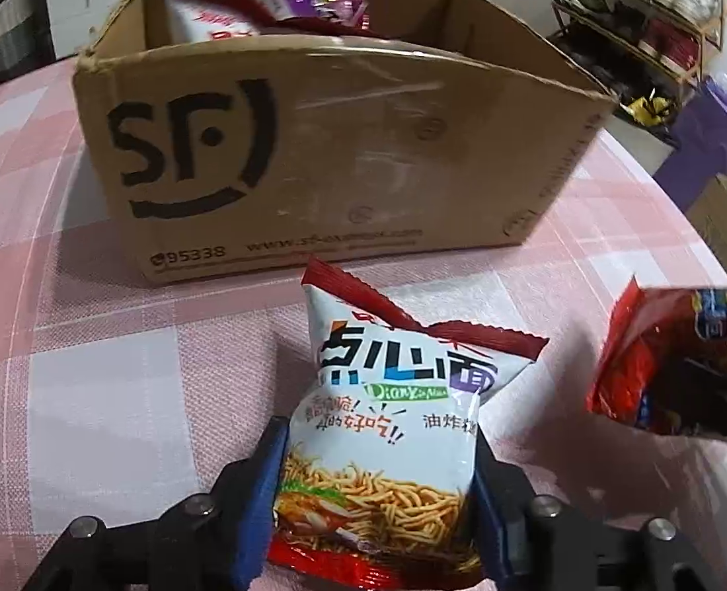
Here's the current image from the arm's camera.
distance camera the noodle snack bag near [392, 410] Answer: It's 111 millimetres away.
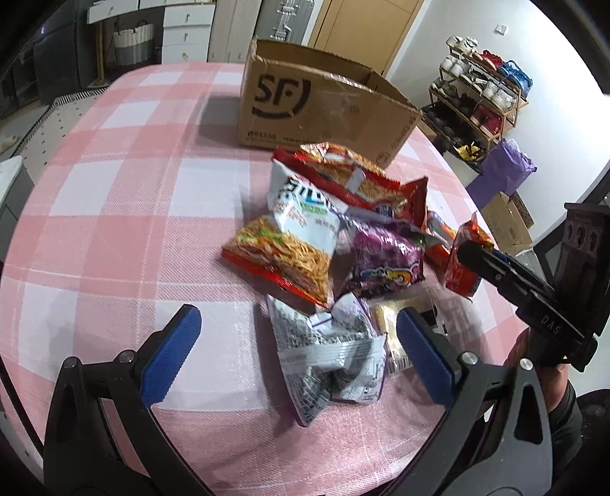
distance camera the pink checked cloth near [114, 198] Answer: It's 202 millimetres away.
